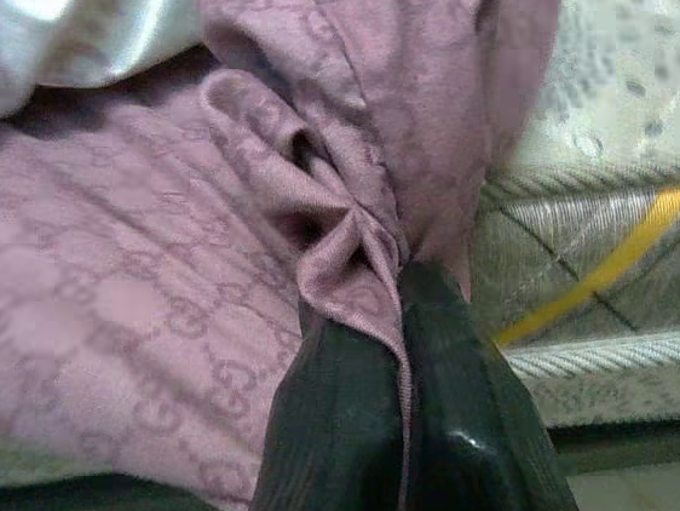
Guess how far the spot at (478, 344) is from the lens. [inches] 3 inches
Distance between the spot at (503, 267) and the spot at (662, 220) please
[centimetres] 6 centimetres
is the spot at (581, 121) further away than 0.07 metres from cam yep
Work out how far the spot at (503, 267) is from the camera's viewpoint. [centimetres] 16 centimetres
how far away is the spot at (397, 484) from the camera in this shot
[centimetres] 6 centimetres
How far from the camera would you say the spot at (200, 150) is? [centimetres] 14 centimetres
